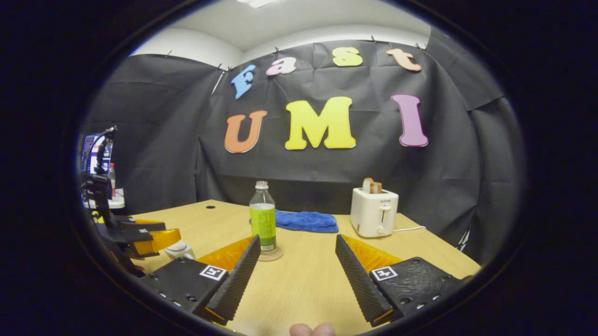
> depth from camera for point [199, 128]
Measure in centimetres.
107.4 cm
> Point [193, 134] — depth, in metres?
1.022 m
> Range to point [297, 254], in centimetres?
35.9 cm
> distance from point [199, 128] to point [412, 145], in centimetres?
155.3 cm
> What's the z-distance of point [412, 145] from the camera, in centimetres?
53.3 cm
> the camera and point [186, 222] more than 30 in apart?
No
